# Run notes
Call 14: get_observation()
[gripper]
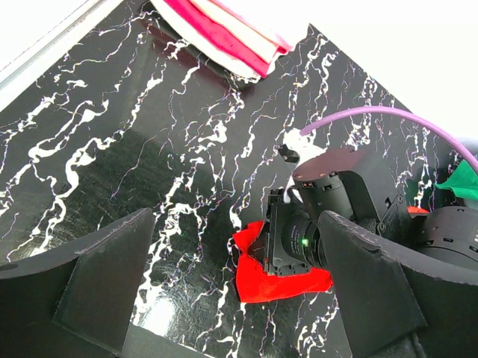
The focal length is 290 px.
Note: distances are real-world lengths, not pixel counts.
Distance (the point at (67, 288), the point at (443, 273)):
3.9 inches
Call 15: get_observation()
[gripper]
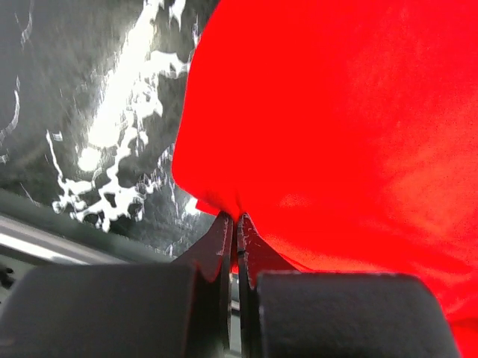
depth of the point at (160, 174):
9.4 inches
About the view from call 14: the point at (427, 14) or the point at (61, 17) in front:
the point at (61, 17)
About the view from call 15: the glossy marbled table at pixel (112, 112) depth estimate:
8.5 inches
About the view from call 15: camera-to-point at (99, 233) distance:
10.0 inches
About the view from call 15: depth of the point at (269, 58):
7.9 inches
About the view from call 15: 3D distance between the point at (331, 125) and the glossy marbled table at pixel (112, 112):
6.4 inches
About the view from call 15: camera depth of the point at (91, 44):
7.7 inches
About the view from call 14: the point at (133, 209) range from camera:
14.5 inches
